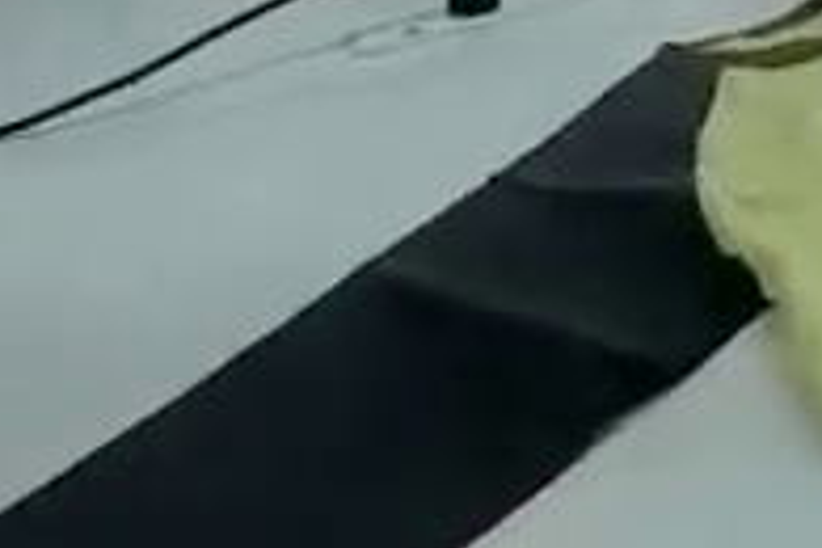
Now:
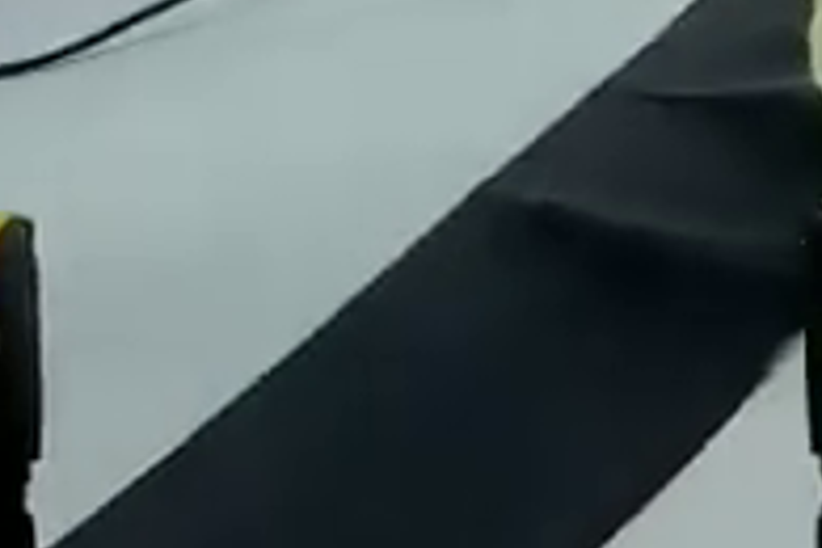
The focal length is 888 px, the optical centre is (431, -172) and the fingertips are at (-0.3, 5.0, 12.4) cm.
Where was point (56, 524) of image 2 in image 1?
out of view
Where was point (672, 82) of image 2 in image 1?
[560, 176]
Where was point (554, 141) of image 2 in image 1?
[440, 226]
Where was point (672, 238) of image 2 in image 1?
[532, 322]
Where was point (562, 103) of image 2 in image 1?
[456, 191]
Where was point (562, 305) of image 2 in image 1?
[428, 378]
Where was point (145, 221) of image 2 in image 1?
[74, 279]
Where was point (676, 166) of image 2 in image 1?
[550, 256]
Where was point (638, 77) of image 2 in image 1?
[530, 170]
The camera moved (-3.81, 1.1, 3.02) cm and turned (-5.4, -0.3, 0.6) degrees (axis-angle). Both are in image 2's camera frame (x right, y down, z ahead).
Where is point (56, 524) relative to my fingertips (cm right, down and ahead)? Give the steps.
Same point in image 1: out of view, so can't triangulate
Estimated depth: about 15.7 cm
Right of the camera: about -9.5 cm
Down from the camera: about 17.6 cm
From the fingertips = (right, down, depth) - fingertips = (-9.5, 17.6, 15.7) - (-0.3, 5.0, 12.4) = (-9.2, 12.6, 3.3) cm
Between the fingers? no
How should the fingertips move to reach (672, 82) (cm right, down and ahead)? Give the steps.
Same point in image 1: (560, 176)
Lens distortion: noticeable, but triangulation still works here
Without the rotation = (560, 176) rotated by (5.4, 0.3, -0.6) degrees = (564, 82)
Shift in x = 564 - 672 = -108 px
Pixels from centre = 564 - 431 = 133 px
Depth = (focal length * move right - pixels from centre * move ahead) / shift = (888 * (-3.81) - 133 * 3.02) / (-108) = (-3383.28 - 401.66) / (-108) = -3784.94 / (-108) = 35.0 cm
Right of the camera: about 10.0 cm
Down from the camera: about 10.6 cm
From the fingertips = (right, down, depth) - fingertips = (10.0, 10.6, 35.0) - (-0.3, 5.0, 12.4) = (10.3, 5.6, 22.6) cm
Between the fingers? no
